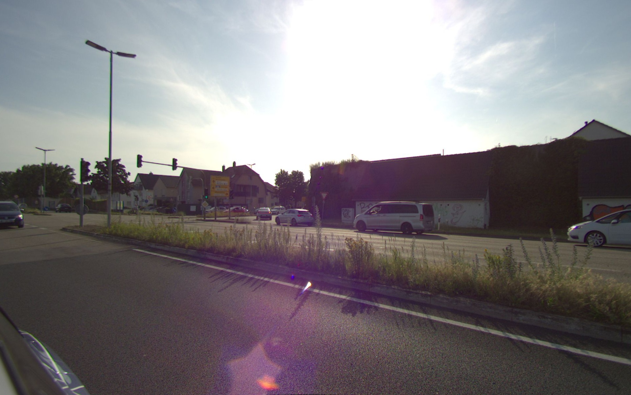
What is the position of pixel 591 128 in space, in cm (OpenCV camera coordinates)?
(2852, -673, 3334)

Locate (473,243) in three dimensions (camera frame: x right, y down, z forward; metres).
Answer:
(7.03, 1.98, 14.18)

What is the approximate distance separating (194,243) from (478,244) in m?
11.1

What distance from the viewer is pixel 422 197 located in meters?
28.8

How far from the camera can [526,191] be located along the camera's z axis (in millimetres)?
25698

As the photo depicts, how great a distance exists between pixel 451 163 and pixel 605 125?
17213 mm

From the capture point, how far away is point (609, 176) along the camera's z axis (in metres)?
21.5

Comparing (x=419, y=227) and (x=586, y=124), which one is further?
(x=586, y=124)

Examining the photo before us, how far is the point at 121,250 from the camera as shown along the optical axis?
33.5 ft

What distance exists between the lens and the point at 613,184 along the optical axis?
21.0 meters

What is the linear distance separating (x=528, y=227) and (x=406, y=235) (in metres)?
12.7

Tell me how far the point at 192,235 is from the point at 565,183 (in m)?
26.5

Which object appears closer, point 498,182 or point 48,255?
point 48,255

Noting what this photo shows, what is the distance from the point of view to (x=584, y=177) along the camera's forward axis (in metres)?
22.3

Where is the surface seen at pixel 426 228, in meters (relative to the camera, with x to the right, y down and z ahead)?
(6.49, 1.78, 18.43)

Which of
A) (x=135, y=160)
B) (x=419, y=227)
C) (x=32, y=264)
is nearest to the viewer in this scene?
(x=32, y=264)

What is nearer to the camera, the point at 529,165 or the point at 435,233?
the point at 435,233

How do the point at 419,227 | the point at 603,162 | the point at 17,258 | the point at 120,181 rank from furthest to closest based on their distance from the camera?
the point at 120,181
the point at 603,162
the point at 419,227
the point at 17,258

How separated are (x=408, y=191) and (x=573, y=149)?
1233cm

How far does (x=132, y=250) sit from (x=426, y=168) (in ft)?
88.1

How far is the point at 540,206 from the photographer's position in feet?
81.9

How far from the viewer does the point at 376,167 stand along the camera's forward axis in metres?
35.0

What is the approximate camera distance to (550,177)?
81.1 feet
